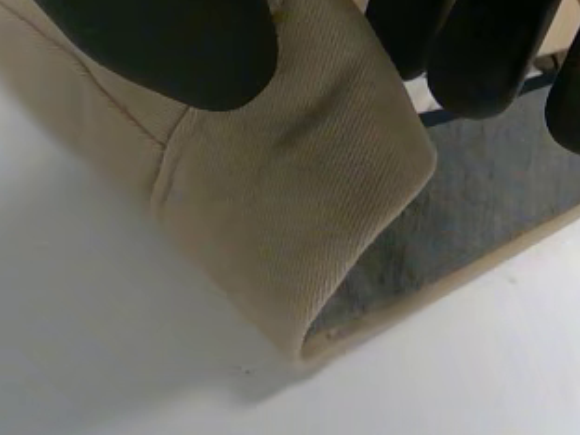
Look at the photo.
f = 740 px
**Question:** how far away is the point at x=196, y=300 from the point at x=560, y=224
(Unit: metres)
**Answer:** 0.124 metres

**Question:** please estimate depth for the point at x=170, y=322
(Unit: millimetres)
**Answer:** 159 millimetres

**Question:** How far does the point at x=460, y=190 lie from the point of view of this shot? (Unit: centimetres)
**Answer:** 21.2 centimetres

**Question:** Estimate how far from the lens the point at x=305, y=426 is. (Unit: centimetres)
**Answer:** 16.4 centimetres

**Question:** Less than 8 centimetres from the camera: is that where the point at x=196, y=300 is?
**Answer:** no

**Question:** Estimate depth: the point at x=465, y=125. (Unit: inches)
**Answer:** 8.8 inches

